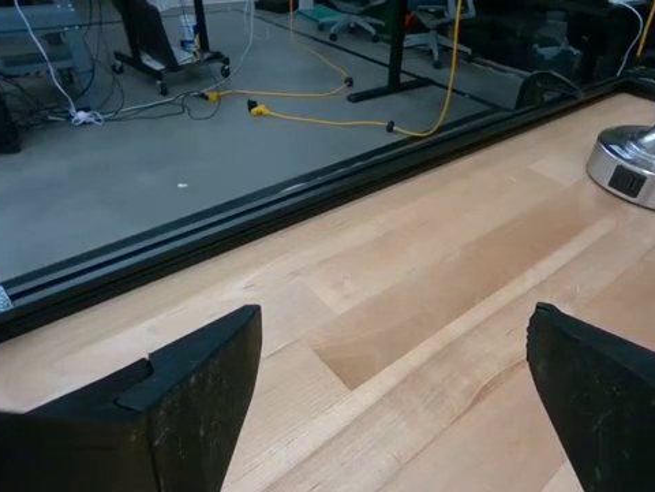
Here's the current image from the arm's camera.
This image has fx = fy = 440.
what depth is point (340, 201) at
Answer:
Maybe 0.387 meters.
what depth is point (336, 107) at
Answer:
Maybe 2.675 meters.
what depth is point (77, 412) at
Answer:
Maybe 0.060 meters.
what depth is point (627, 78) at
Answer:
Maybe 0.636 meters.
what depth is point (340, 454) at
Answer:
Maybe 0.217 meters.
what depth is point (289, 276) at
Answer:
Maybe 0.316 meters.
